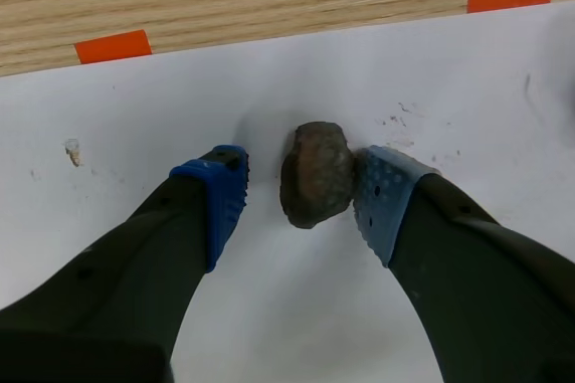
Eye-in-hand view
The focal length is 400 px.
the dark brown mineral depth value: 11.9cm
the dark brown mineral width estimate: 2.2cm
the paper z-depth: 14.3cm
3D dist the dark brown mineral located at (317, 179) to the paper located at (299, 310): 5.4cm
